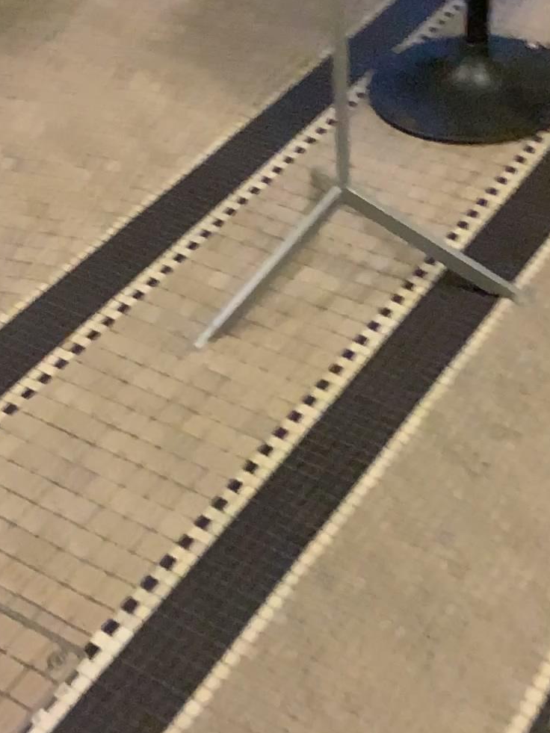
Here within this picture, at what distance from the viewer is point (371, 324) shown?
75.7 inches

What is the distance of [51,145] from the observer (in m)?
2.41

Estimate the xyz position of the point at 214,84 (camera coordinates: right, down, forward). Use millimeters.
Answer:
(-131, -611, 2568)

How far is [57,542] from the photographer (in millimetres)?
1627

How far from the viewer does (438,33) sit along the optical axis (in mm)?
2660

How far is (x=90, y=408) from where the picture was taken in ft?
5.99

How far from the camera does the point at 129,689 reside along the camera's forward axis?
144 cm

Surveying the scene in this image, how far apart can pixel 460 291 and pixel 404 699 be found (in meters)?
0.78

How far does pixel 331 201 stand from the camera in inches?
84.9

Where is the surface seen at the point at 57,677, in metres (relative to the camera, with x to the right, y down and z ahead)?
(-0.27, 0.38, 1.46)

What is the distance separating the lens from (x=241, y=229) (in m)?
2.15

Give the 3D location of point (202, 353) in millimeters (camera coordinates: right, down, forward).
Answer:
(-116, -22, 1903)

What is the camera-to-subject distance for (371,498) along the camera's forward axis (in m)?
1.65
